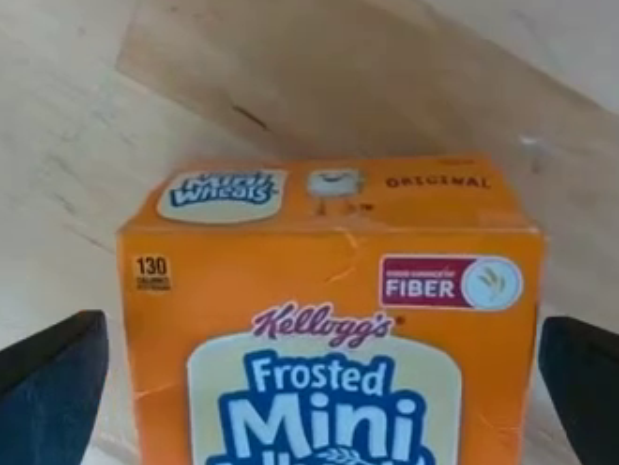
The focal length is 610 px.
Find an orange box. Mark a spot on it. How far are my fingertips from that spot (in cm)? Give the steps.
Where the fingertips would meet: pixel (328, 338), depth ≈ 11.0 cm
Orange box: pixel (331, 276), depth ≈ 10.2 cm
Ahead = object depth − fingertip depth = 10.2 − 11.0 = -0.8 cm
Right of the fingertips ≈ 0.0 cm
Down from the fingertips ≈ -1.2 cm
Straight-line distance = √(ahead² + right² + down²) = √((-0.8)² + 0.0² + (-1.2)²) = 1.4 cm
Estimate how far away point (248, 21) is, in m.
0.129
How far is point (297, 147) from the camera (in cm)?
13.7
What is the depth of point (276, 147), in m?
0.138
